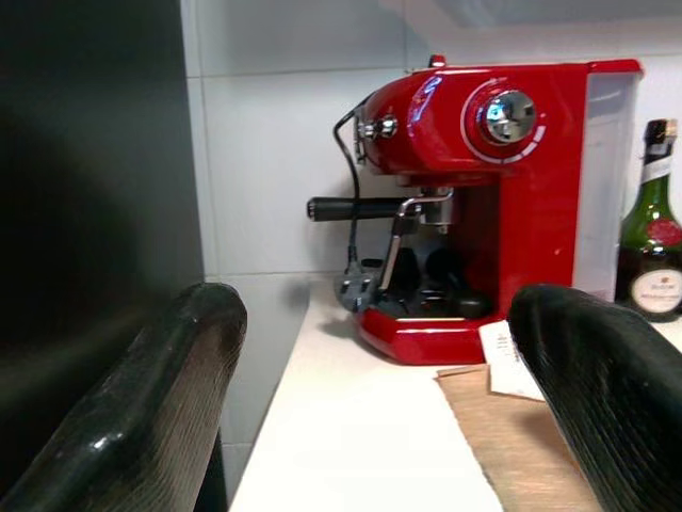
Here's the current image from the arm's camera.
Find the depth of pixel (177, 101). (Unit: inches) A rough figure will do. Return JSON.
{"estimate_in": 22}
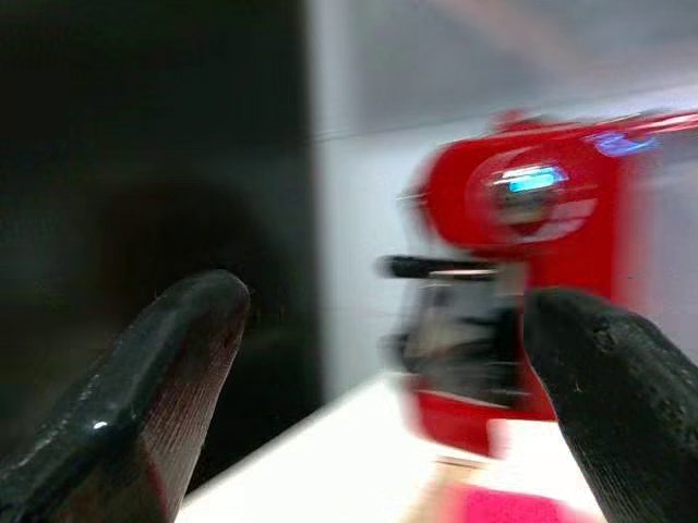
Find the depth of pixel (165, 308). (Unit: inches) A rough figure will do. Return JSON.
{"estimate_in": 3}
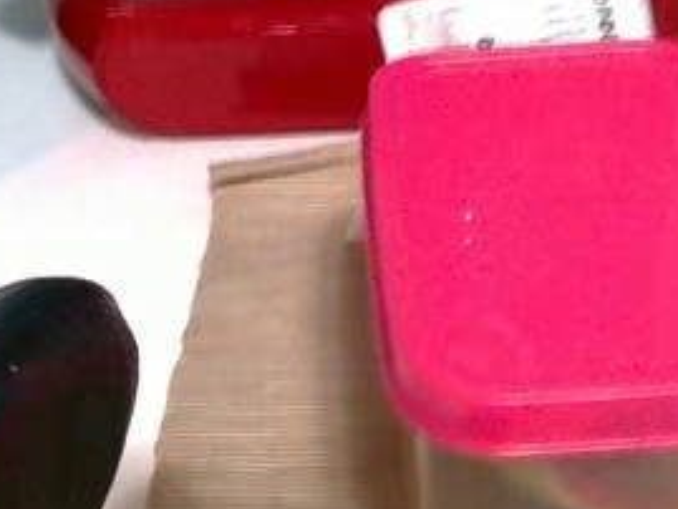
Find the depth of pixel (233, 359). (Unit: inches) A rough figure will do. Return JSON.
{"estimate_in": 9}
